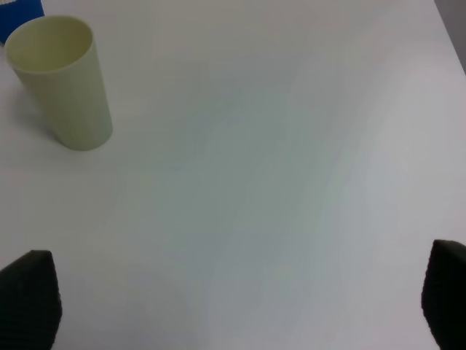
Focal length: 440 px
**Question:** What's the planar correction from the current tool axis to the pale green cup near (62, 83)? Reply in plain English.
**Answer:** In the plane at right angles to the fingers, the tool must move to align with the pale green cup near (62, 83) by 0.135 m to the left and 0.002 m up.

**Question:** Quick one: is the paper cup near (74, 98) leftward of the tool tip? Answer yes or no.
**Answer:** yes

